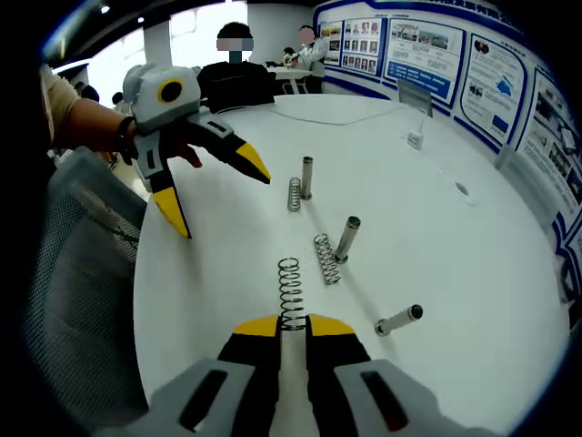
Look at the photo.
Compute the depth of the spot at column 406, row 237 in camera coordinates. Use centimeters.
21.2 cm, roughly.

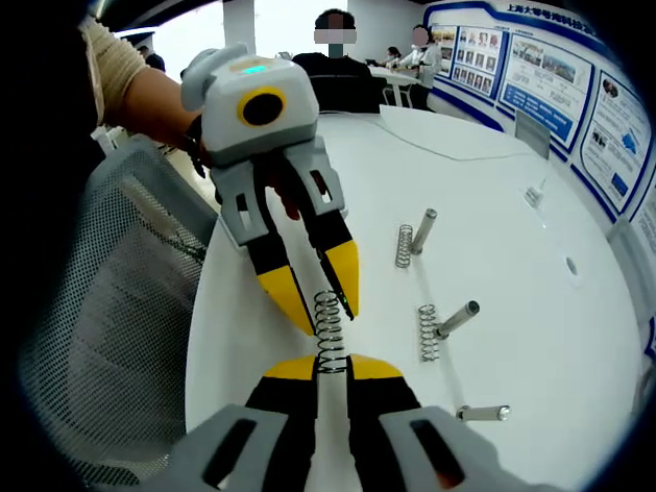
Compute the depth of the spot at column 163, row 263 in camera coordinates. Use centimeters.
20.1 cm, roughly.

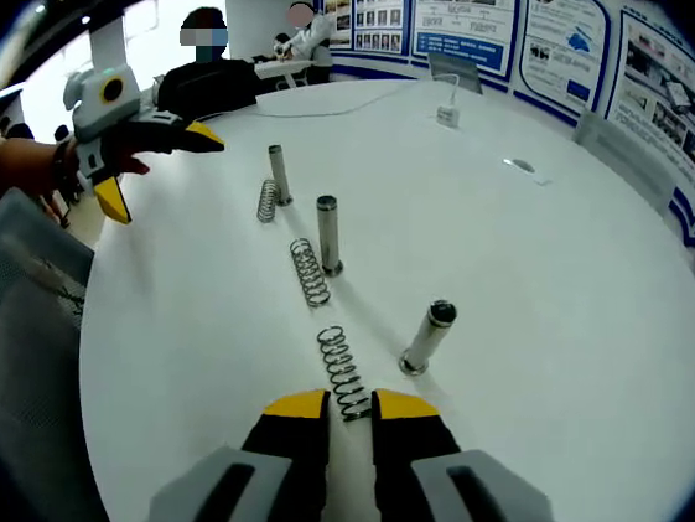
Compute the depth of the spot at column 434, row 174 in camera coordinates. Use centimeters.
27.8 cm, roughly.

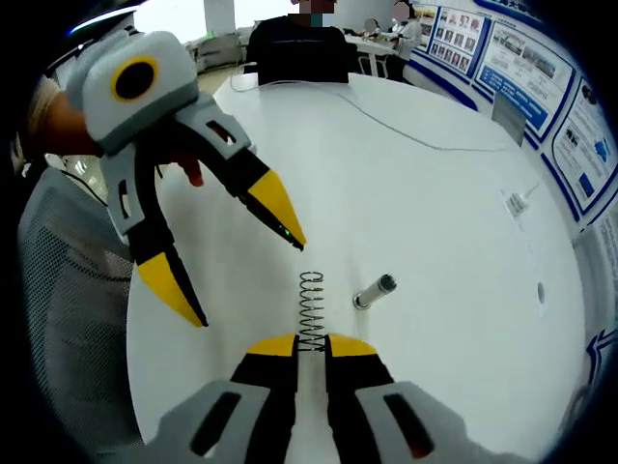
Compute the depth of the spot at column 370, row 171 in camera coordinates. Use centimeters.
23.8 cm, roughly.

